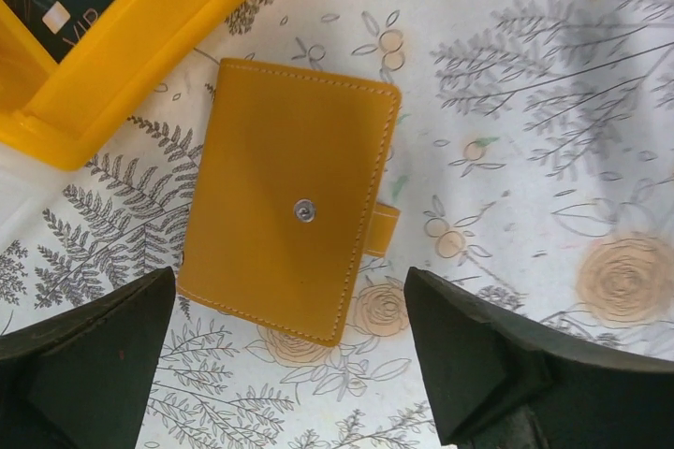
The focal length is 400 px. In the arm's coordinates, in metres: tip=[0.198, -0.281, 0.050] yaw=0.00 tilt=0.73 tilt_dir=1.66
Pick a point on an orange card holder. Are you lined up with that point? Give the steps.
Orange card holder: at (288, 220)
Where the gripper would land if lowered straight down: (295, 268)
Gap right in the picture ≈ -0.003 m
Gap up in the picture ≈ 0.020 m
Picture right, in the arm's axes = (cos(yaw), sin(yaw)) = (cos(0.00), sin(0.00)) = (1.000, 0.000)
Picture up, in the arm's axes = (-sin(yaw), cos(yaw)) = (0.000, 1.000)
Move = gap right * picture right + gap up * picture up = -0.003 * (1.000, 0.000) + 0.020 * (0.000, 1.000) = (-0.003, 0.020) m
Target = tip + move = (0.198, -0.281) + (-0.003, 0.020) = (0.195, -0.261) m
Distance to move = sqrt((-0.003)^2 + 0.020^2) = 0.02022 m
Lined up (within 0.02 m)? 0.02022 >= 0.02, so no
